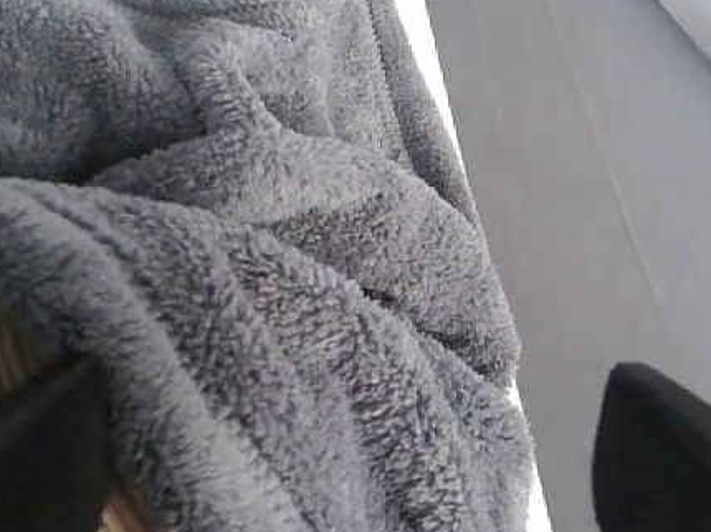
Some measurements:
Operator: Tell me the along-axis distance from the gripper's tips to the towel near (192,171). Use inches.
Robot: Around 4.0 in to go.
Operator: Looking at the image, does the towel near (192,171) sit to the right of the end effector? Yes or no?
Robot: No
